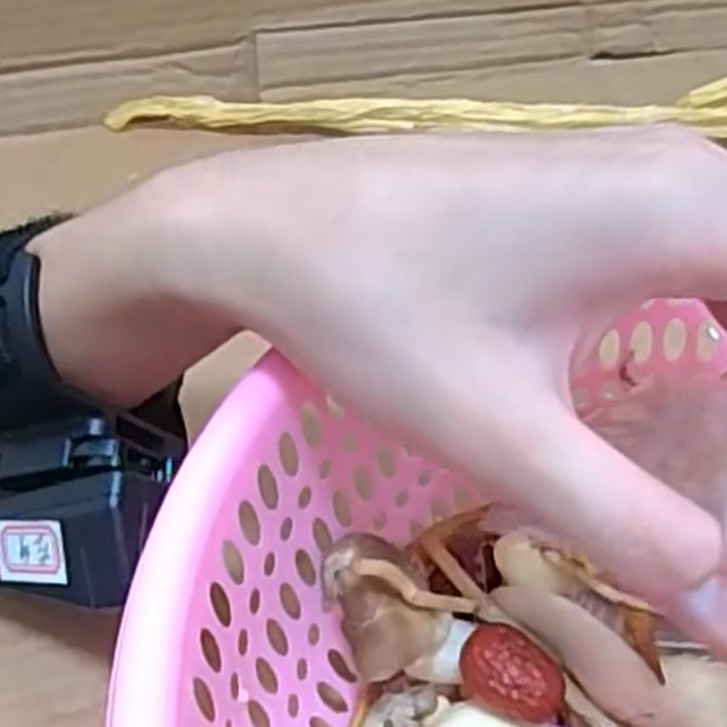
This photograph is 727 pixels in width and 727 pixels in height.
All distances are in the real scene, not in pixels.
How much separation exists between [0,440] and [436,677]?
121 millimetres

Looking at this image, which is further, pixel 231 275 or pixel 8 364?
pixel 8 364

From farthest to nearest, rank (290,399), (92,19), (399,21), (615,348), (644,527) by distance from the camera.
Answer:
1. (399,21)
2. (92,19)
3. (615,348)
4. (290,399)
5. (644,527)

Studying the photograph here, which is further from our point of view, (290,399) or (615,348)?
(615,348)

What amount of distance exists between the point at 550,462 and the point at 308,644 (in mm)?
86

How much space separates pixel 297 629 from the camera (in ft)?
0.76

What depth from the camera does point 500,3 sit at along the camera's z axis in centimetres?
46.9

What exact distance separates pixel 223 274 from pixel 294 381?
0.109ft

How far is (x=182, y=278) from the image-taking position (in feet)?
0.67

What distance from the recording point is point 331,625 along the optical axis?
243 millimetres

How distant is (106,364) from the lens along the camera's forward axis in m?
0.23

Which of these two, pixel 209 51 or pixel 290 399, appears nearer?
pixel 290 399

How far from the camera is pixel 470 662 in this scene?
9.10 inches

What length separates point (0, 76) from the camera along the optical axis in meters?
0.42

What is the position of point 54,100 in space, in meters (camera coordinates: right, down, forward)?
(-0.130, -0.111, 0.427)

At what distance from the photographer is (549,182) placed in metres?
0.18

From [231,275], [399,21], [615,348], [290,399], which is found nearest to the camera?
[231,275]

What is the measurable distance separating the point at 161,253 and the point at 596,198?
8.8 cm

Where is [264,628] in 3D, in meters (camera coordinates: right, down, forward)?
(-0.021, 0.057, 0.218)

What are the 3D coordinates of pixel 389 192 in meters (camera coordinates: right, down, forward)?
(0.005, -0.033, 0.191)

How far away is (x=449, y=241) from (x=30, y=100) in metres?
0.30

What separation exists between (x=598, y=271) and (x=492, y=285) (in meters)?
0.02

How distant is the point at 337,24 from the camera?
1.484 ft
